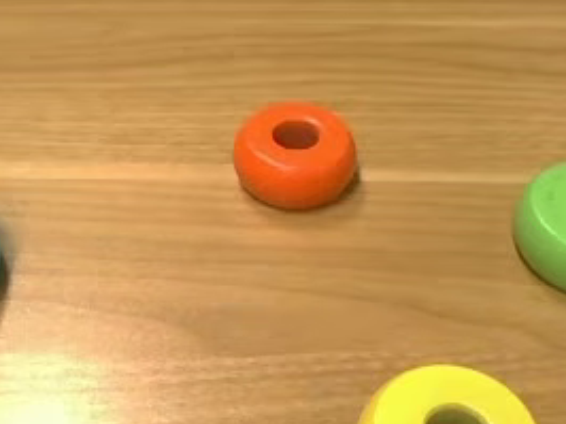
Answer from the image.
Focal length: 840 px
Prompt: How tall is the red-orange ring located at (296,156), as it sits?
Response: The red-orange ring located at (296,156) rises 0.020 m from the table.

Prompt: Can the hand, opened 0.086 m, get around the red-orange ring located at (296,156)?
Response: yes

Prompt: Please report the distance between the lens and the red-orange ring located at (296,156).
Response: The distance from the camera to the red-orange ring located at (296,156) is 0.284 m.

